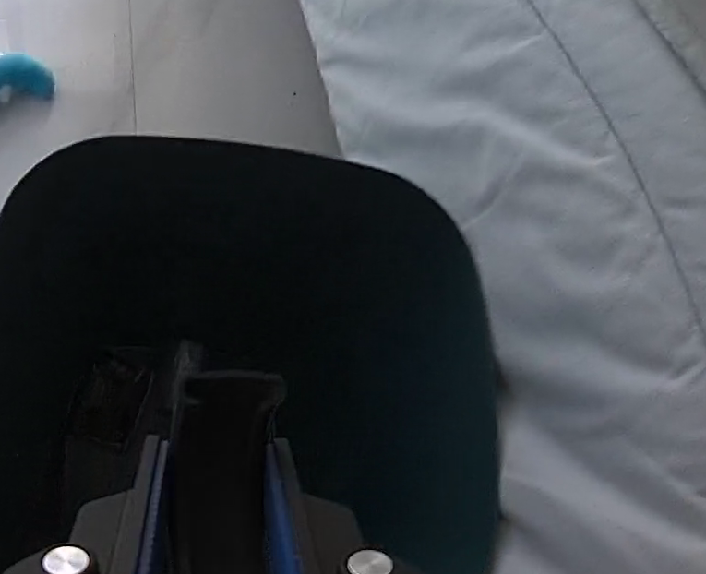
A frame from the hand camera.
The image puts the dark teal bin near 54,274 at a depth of 236 mm.
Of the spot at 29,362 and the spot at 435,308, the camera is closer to the spot at 29,362.
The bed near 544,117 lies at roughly 238 mm from the camera.
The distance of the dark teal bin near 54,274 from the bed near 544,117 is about 235 mm.
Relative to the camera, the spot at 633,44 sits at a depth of 204 mm.
